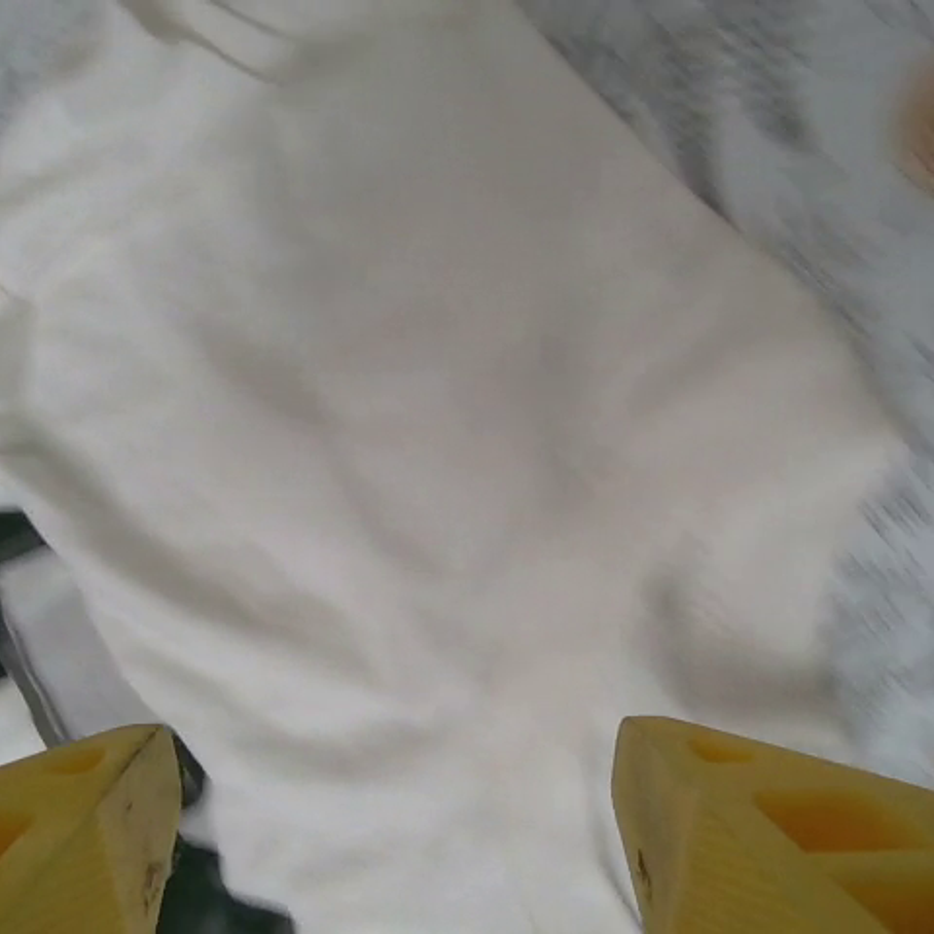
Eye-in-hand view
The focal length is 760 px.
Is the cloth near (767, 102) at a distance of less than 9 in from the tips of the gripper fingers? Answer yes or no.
Yes.

